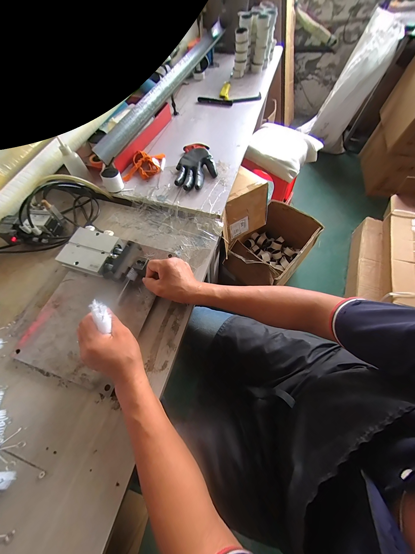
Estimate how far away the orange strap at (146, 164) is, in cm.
59.9
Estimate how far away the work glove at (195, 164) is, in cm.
58.9
